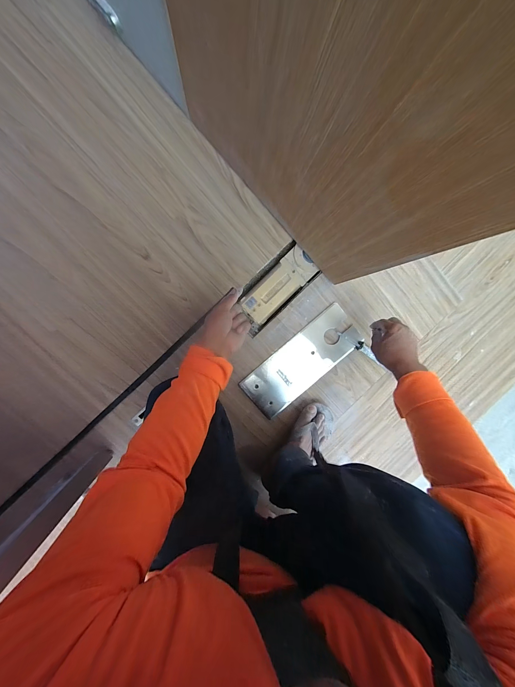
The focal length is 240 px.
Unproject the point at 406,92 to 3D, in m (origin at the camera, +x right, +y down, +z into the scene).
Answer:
(0.128, -0.215, 0.210)

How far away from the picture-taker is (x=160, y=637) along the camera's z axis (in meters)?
0.182

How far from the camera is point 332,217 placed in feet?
1.326

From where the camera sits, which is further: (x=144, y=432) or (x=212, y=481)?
(x=212, y=481)

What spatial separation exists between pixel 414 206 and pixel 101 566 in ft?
1.577

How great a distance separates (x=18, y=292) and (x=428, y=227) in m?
0.784

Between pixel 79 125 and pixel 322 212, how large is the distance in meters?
0.550

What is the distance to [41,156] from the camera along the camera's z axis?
0.521 m

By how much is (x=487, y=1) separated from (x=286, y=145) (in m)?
0.252

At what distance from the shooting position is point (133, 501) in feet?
0.918

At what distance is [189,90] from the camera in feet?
1.478

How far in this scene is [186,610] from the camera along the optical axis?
20.4cm

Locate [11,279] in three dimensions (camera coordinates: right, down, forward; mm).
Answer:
(-546, -142, 544)

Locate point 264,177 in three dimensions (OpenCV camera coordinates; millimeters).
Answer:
(14, -322, 476)

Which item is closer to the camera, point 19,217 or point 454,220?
point 454,220

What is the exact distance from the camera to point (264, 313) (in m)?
0.616

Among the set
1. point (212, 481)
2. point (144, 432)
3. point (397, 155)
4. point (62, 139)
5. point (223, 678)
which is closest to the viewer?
point (223, 678)

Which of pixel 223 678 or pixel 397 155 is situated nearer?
pixel 223 678

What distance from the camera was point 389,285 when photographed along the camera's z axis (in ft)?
2.073

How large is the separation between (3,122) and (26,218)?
0.189 meters

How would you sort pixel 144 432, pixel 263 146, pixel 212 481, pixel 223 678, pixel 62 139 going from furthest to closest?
pixel 62 139, pixel 212 481, pixel 263 146, pixel 144 432, pixel 223 678

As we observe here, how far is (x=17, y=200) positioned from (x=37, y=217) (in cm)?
5.1

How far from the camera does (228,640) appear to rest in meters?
0.189
